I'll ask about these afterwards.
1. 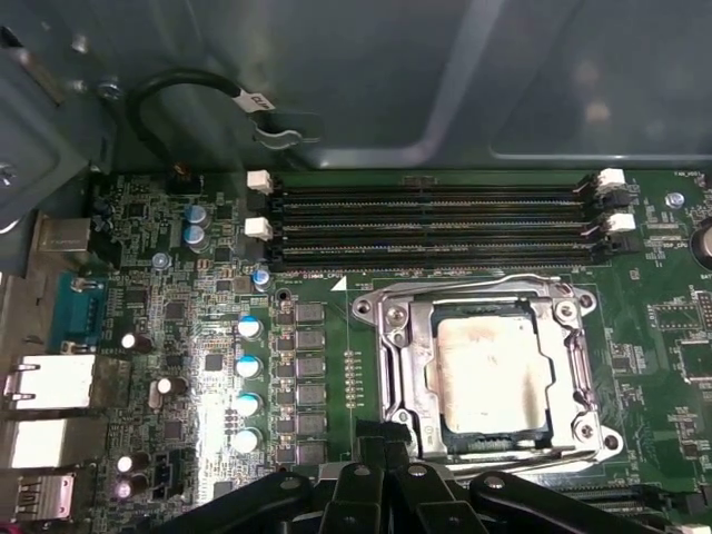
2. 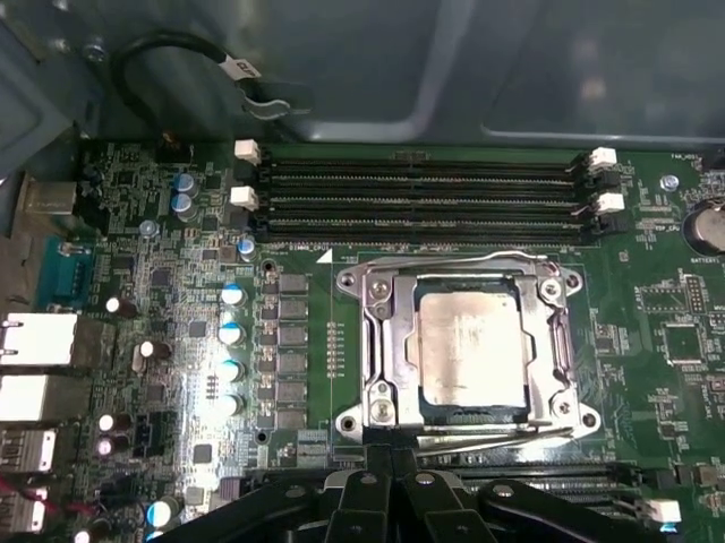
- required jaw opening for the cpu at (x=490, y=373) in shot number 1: 5 centimetres
